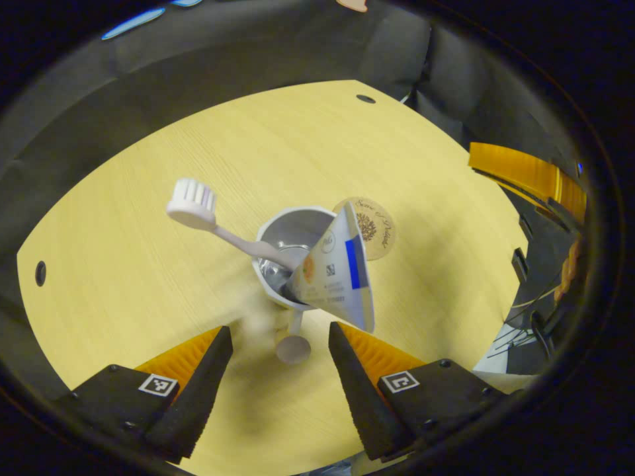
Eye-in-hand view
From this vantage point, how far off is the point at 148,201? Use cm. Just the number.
27.6
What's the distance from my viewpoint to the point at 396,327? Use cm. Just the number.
27.0
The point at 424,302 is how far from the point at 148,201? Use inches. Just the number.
20.0
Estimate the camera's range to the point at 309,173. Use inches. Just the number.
14.0
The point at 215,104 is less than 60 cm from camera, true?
Yes
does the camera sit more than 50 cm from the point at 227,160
No
